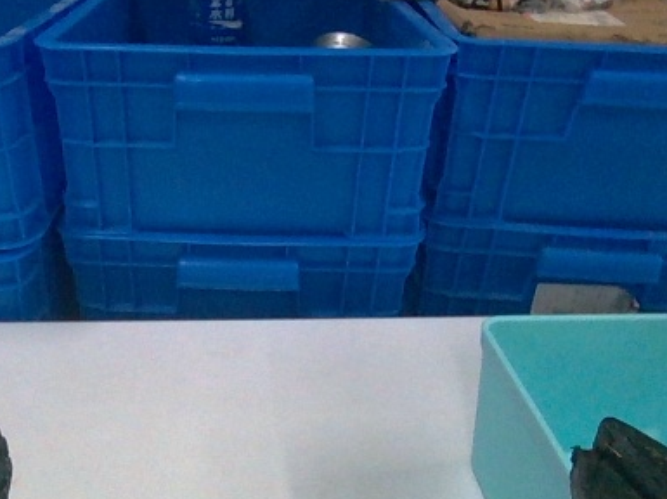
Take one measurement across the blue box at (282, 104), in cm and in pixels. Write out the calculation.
Actual size ≈ 29.0 cm
Edges: (58, 104), (433, 104)
Apparent size = 433 − 58 = 375 px
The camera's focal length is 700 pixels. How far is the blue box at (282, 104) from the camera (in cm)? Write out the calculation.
Distance from the camera = focal length × actual size / apparent size = 700 × 29.0 / 375 = 54.1 cm
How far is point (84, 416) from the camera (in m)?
0.481
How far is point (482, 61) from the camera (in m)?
0.555
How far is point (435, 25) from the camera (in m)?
0.613
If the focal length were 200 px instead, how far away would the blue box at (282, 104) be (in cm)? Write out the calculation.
Distance from the camera = focal length × actual size / apparent size = 200 × 29.0 / 375 = 15.5 cm
